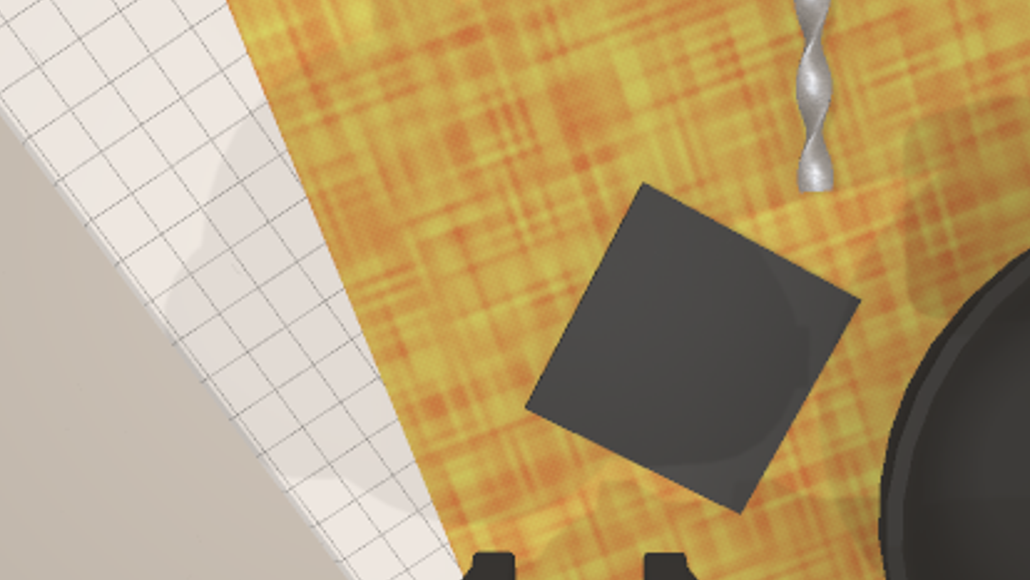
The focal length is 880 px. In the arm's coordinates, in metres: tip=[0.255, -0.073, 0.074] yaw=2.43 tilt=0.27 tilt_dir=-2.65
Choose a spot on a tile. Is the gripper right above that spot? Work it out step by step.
Tile: pixel (692, 349)
Spot straight below the gripper: (558, 485)
Error right in the picture ≈ 0.028 m
Error up in the picture ≈ 0.030 m
Picture right, in the arm's axes = (cos(yaw), sin(yaw)) = (cos(2.43), sin(2.43)) = (-0.757, 0.653)
Picture up, in the arm's axes = (-sin(yaw), cos(yaw)) = (-0.653, -0.757)
Move = error right × picture right + error up × picture up = 0.028 × (-0.757, 0.653) + 0.030 × (-0.653, -0.757) = (-0.041, -0.004) m
Goal = tip + move = (0.255, -0.073) + (-0.041, -0.004) = (0.214, -0.077) m
Distance to move = √((-0.041)² + (-0.004)²) = 0.041 m
Lined up (within 0.02 m)? 0.041 ≥ 0.02, so no
